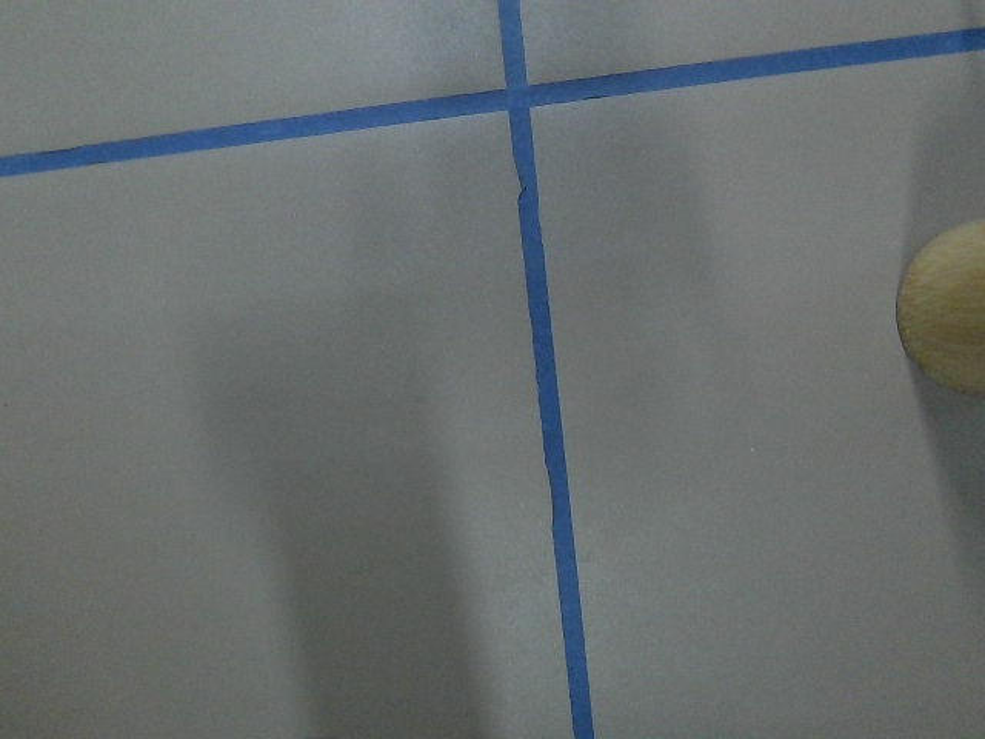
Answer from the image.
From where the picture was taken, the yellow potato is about 29.6 cm away.
